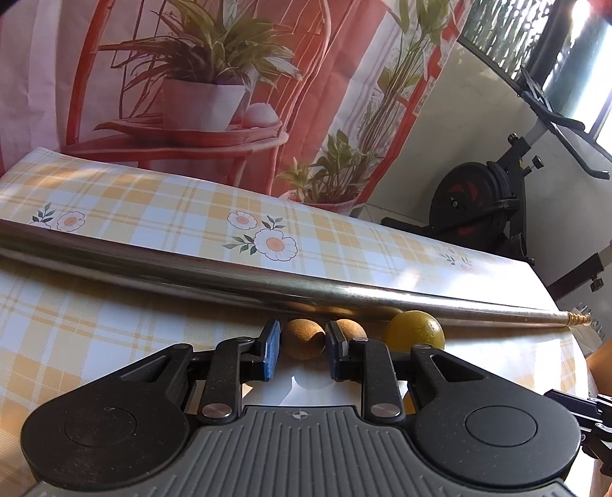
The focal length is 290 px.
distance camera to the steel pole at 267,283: 18 cm.
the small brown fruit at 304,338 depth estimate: 16 cm.
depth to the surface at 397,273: 28 cm.
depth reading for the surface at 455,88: 102 cm.
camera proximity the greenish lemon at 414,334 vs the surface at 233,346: The surface at 233,346.
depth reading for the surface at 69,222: 18 cm.
